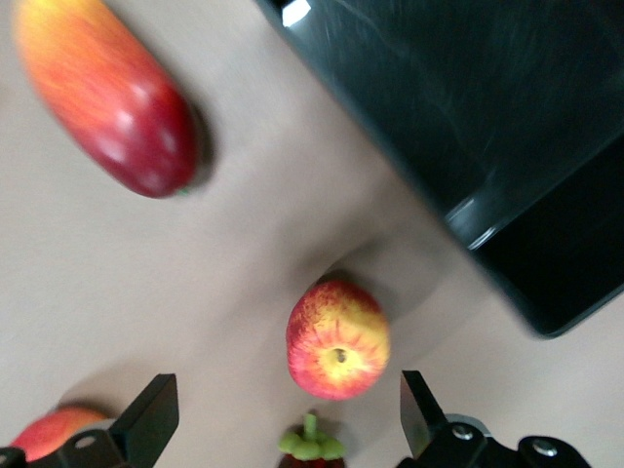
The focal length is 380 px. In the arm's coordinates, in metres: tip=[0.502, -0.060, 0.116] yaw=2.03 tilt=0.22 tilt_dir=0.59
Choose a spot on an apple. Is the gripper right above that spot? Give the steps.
Apple: pixel (336, 331)
Spot straight below the gripper: (295, 272)
Gap right in the picture ~ 0.025 m
Gap up in the picture ~ -0.015 m
Picture right, in the arm's axes = (cos(yaw), sin(yaw)) = (cos(2.03), sin(2.03)) = (-0.443, 0.896)
Picture up, in the arm's axes = (-sin(yaw), cos(yaw)) = (-0.896, -0.443)
Move = gap right * picture right + gap up * picture up = 0.025 * (-0.443, 0.896) + (-0.015) * (-0.896, -0.443) = (0.002, 0.029) m
New position = tip + move = (0.502, -0.060) + (0.002, 0.029) = (0.504, -0.031) m
Distance to move = sqrt(0.002**2 + 0.029**2) = 0.029 m
Lined up (within 0.02 m)? 0.029 >= 0.02, so no
